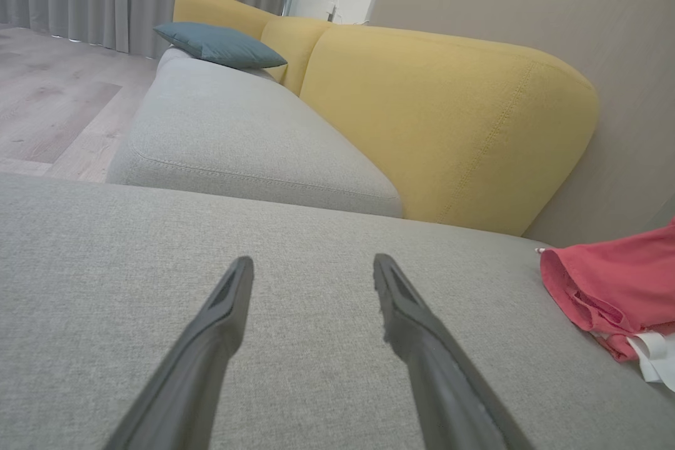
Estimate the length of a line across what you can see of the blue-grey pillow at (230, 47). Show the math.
Actual size ≈ 65.4 cm
Edges: (154, 28), (286, 61)
Apparent size = √((286 - 154)² + (61 - 28)²) = 136 px
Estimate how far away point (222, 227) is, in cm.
28.2
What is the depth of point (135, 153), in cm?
46.7
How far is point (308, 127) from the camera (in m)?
0.77
